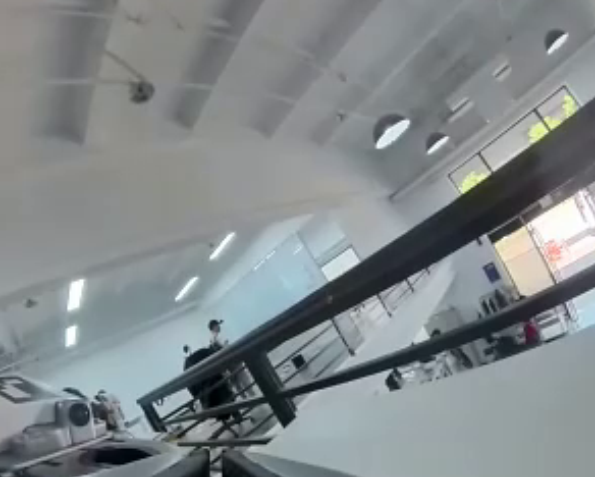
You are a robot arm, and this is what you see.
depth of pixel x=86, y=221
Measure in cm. 270.6
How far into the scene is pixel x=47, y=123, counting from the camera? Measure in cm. 256.3
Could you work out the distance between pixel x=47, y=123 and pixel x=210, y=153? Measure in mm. 2248
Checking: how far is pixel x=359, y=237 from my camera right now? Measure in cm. 668.2
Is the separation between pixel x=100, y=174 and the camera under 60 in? No.
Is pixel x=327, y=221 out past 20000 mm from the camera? No.
